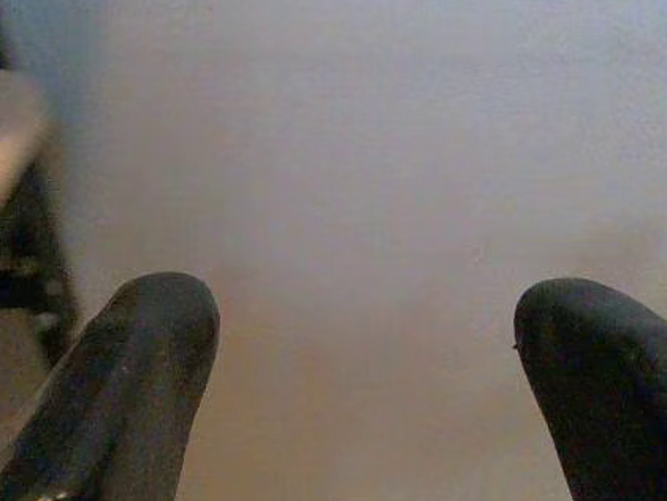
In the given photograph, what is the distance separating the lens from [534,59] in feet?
1.291

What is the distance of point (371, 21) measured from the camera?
0.373m

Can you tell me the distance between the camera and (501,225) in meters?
0.472

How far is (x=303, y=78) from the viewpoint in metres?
0.394

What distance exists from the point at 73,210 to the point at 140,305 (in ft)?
1.282

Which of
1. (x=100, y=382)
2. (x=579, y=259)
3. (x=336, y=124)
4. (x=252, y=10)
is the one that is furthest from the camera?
(x=579, y=259)

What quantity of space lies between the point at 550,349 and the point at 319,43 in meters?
0.320

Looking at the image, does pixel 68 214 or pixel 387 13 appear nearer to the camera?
pixel 387 13

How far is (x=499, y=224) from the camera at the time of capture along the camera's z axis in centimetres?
47.1

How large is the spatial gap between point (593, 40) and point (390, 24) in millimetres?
124

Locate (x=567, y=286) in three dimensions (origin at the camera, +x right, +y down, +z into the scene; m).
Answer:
(0.034, 0.005, 0.094)

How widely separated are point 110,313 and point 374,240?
0.398 m

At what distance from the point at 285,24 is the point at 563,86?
0.583 ft

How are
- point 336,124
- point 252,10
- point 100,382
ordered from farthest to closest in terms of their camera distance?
1. point 336,124
2. point 252,10
3. point 100,382

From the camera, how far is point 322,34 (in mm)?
376

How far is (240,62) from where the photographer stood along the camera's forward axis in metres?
0.384

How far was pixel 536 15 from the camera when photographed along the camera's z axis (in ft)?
1.233

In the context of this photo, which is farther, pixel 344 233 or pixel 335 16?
pixel 344 233

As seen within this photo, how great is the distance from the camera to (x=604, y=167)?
0.445 m

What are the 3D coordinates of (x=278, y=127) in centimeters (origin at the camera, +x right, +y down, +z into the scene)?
(-3.6, -7.9, 41.5)

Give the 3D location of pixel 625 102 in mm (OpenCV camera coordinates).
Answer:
(187, -95, 415)

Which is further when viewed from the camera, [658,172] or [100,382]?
[658,172]
